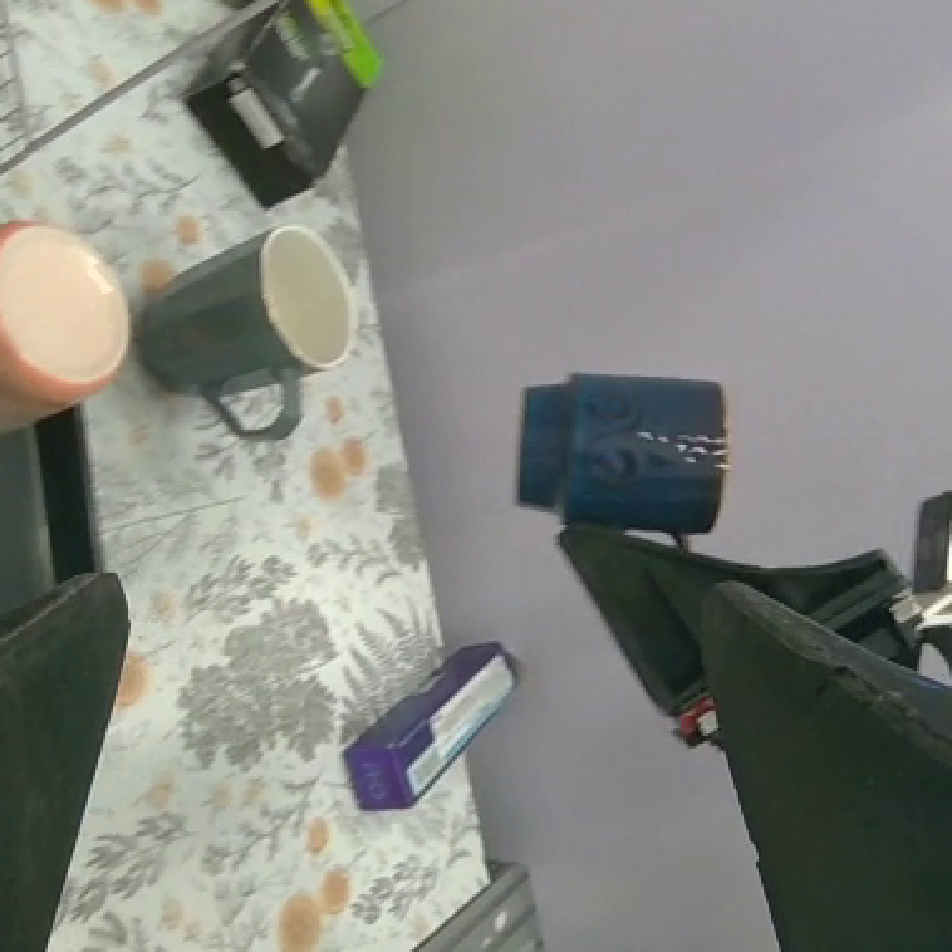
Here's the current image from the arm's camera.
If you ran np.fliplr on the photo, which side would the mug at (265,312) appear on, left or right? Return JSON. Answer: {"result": "right"}
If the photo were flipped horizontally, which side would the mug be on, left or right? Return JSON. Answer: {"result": "right"}
